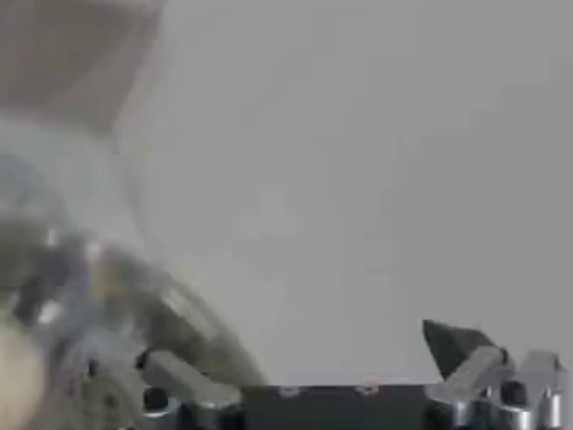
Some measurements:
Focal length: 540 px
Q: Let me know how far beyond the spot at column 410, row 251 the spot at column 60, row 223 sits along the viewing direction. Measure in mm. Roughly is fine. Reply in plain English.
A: I'd say 160 mm.
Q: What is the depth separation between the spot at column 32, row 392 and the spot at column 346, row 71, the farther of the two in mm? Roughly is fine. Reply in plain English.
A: by 277 mm
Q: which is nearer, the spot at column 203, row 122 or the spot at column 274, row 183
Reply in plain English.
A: The spot at column 274, row 183 is nearer the lens.
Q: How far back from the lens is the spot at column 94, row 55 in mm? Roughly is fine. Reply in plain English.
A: Depth: 920 mm.
